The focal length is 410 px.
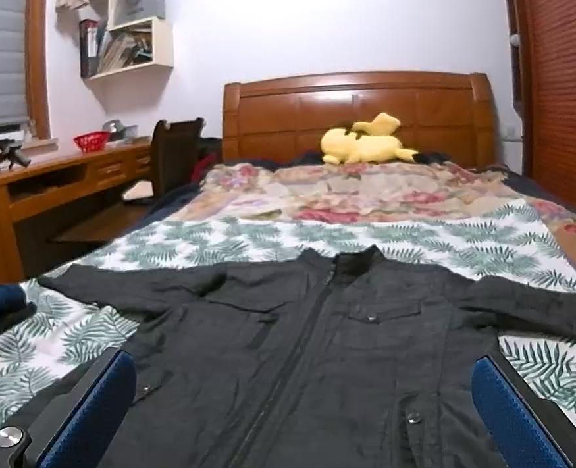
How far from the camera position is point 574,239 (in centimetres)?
70.6

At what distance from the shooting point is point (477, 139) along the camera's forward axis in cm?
190.3

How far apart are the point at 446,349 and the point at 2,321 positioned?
2.260ft

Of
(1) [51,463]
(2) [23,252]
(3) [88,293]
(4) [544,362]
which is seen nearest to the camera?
(1) [51,463]

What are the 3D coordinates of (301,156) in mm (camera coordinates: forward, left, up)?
(1954, -63, 376)

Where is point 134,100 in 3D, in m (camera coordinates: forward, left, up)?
(2.343, 0.977, 0.843)

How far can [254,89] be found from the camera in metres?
2.145

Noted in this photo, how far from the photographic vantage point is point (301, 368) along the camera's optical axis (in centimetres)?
48.1

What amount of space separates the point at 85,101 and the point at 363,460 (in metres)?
2.491

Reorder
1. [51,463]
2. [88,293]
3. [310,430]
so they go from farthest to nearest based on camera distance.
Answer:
[88,293], [310,430], [51,463]

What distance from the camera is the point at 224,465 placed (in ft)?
1.030

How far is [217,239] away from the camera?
1051mm

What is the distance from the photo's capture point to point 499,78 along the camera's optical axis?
1892 millimetres

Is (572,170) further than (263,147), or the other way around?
(263,147)

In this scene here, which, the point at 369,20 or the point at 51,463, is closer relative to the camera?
the point at 51,463

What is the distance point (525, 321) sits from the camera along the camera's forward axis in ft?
1.593

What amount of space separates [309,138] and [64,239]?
1293 millimetres

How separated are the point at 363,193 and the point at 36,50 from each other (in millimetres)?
1841

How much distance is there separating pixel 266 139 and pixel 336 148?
43.9cm

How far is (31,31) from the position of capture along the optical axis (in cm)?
163.9

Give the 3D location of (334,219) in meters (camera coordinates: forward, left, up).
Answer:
(1.212, -0.140, 0.044)

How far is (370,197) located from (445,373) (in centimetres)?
112.5
